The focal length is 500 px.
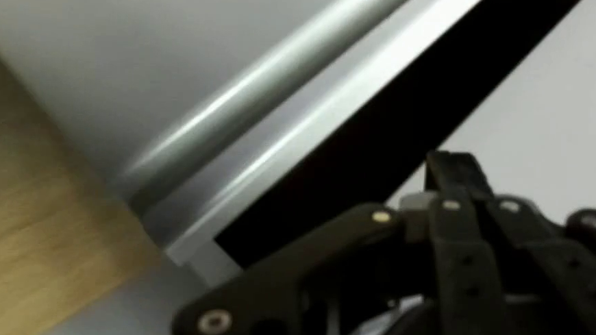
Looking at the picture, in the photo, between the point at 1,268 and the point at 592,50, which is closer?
the point at 592,50

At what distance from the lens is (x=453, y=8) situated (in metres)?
0.192

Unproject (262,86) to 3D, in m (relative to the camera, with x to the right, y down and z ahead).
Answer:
(-0.013, -0.030, 0.187)

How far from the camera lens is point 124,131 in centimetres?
18.4

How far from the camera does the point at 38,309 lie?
0.576 meters

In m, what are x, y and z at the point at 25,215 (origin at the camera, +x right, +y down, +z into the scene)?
(-0.259, 0.045, 0.515)

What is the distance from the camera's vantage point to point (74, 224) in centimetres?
55.2

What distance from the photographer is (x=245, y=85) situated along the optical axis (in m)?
0.186

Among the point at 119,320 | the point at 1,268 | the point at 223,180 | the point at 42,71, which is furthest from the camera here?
the point at 119,320

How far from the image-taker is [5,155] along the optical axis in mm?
475

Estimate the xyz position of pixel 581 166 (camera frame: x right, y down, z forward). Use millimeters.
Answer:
(122, 0, 206)

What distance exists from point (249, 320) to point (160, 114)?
0.112 m

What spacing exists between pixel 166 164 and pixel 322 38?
0.247 ft

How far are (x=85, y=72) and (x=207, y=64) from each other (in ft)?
0.181

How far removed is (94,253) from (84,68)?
416mm

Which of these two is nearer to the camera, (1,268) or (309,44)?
(309,44)

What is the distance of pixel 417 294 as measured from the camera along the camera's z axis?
127mm

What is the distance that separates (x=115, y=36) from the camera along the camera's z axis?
0.740ft

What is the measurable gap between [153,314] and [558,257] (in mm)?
619

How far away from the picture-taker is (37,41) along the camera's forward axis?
0.786 ft

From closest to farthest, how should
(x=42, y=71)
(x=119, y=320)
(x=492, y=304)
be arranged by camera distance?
(x=492, y=304) → (x=42, y=71) → (x=119, y=320)

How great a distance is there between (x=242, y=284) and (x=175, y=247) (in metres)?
0.063
